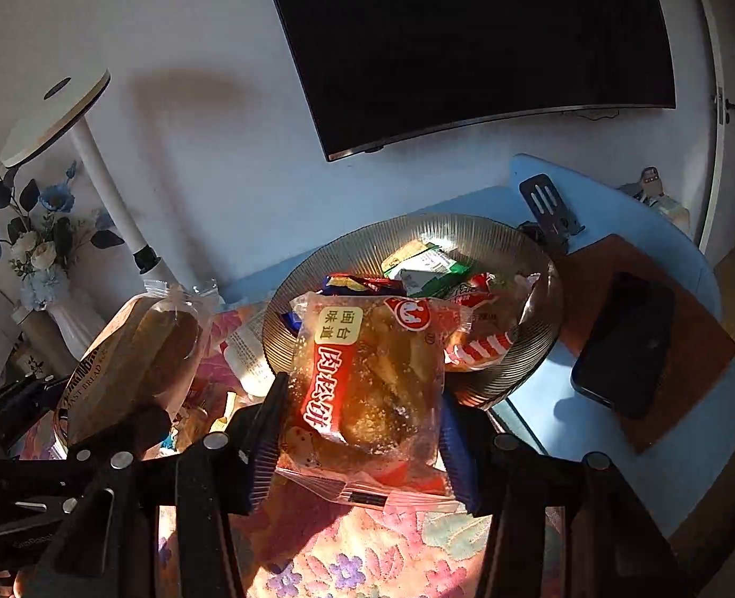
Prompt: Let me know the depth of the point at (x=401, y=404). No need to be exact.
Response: Somewhere near 9 centimetres.

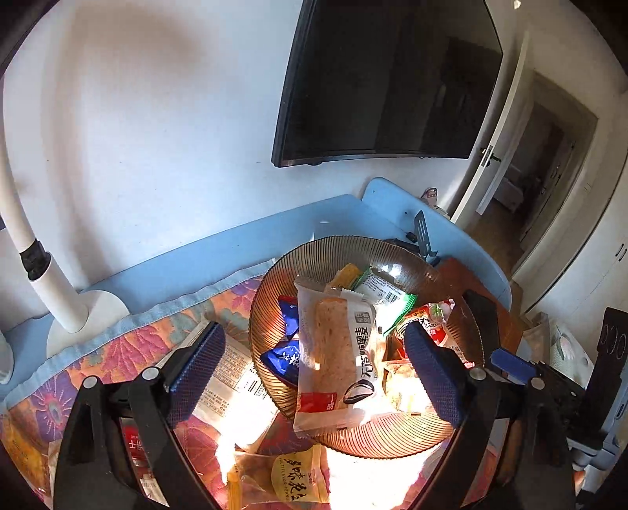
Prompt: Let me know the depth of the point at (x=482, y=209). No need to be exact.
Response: Somewhere near 282 centimetres.

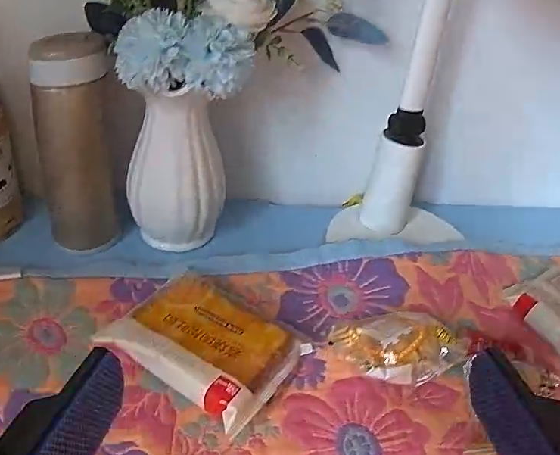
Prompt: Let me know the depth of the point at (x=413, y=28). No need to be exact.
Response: Somewhere near 44 centimetres.

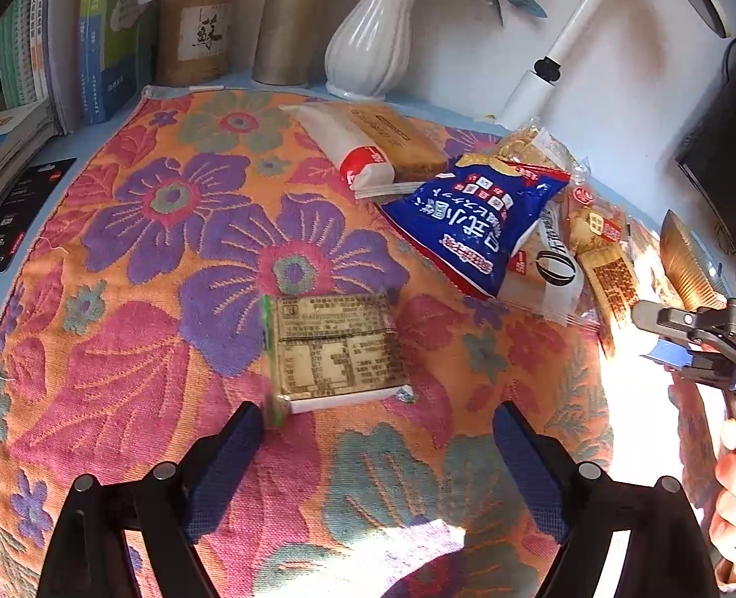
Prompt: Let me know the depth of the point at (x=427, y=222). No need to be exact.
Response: Somewhere near 18 centimetres.

